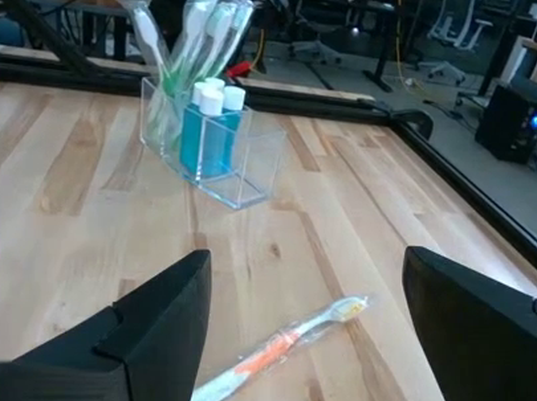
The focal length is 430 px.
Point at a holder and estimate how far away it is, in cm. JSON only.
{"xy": [222, 150], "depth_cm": 46.6}
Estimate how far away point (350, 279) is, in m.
0.372
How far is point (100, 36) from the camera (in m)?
1.589
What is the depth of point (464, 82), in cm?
510.6
